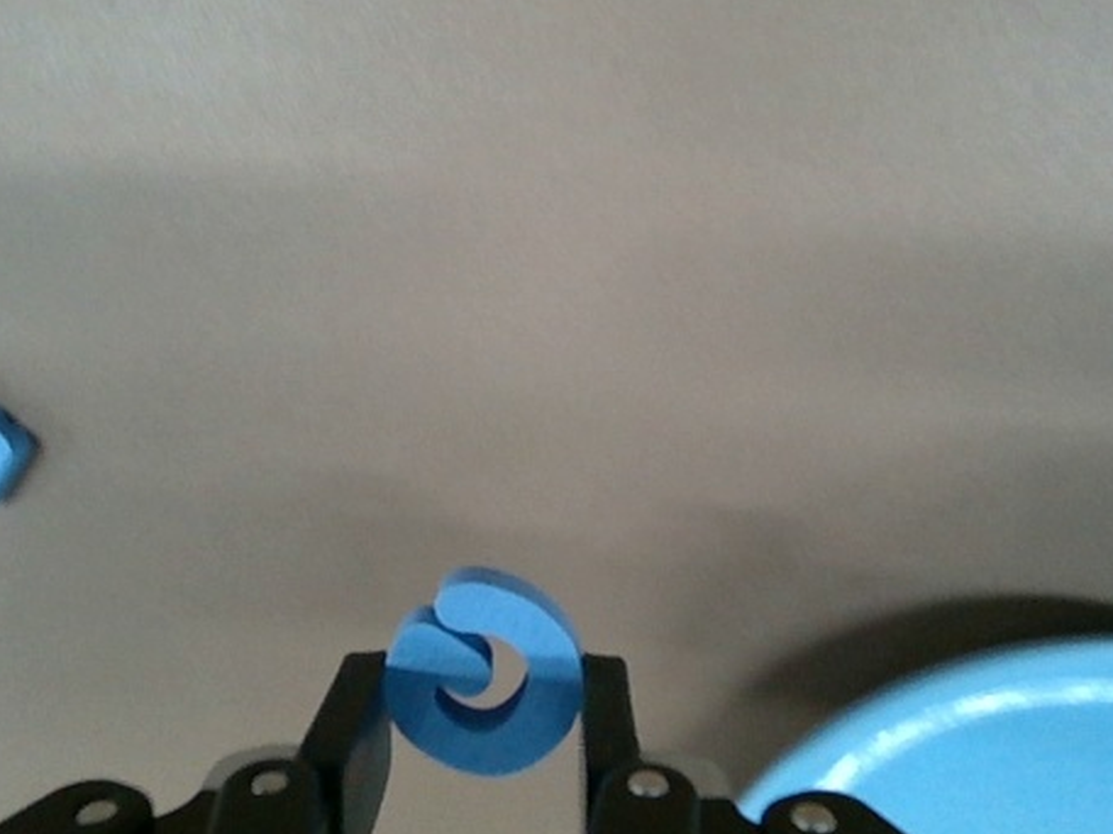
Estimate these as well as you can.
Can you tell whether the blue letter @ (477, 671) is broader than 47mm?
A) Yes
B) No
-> B)
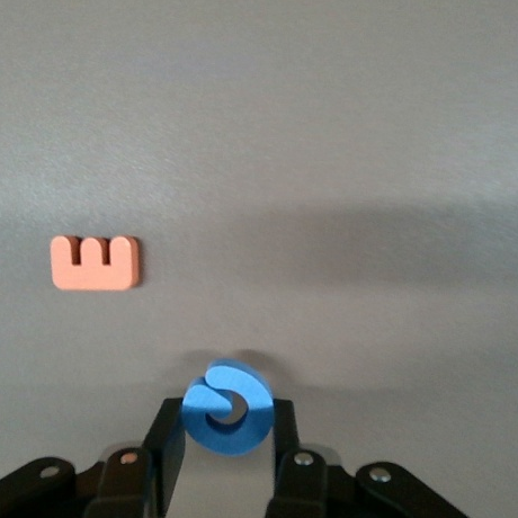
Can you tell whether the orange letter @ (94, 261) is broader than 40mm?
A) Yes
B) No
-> B)
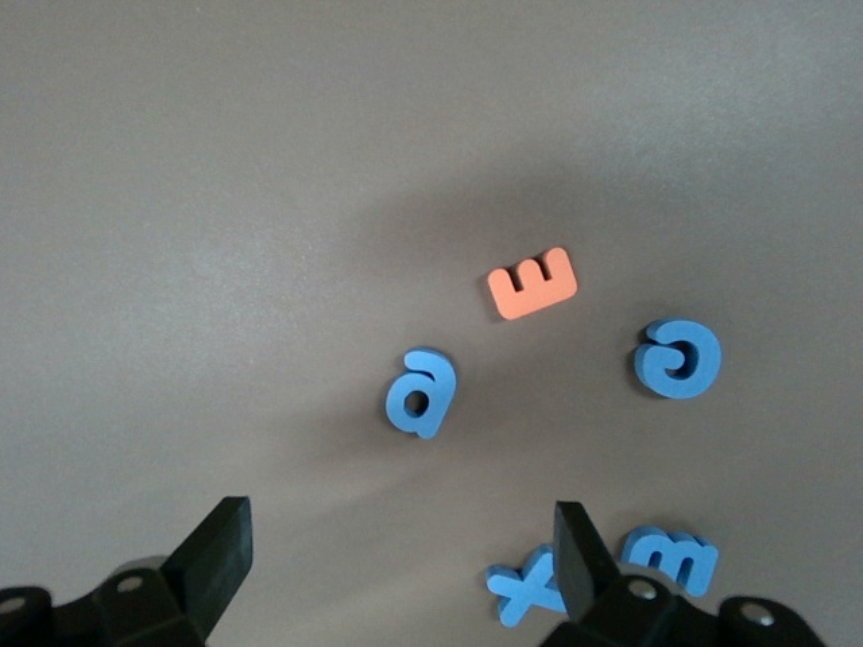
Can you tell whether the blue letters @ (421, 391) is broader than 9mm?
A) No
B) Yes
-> B)
